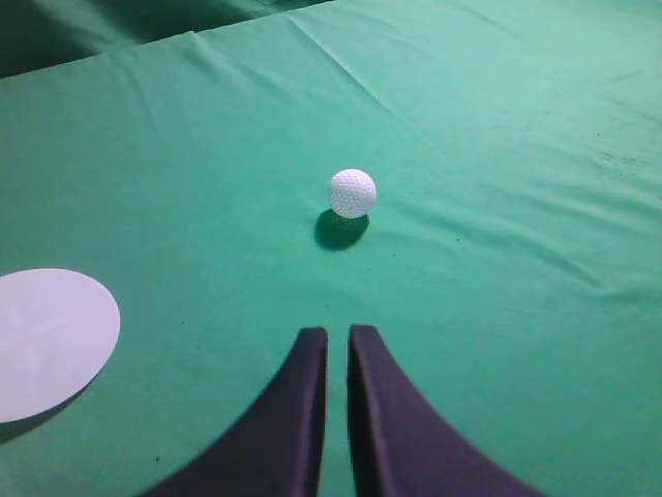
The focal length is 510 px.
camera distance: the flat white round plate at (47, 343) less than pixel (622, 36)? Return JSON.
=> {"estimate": true}
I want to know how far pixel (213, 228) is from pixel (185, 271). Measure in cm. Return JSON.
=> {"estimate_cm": 4.8}
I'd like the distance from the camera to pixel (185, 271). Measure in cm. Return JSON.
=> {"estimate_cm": 38.6}
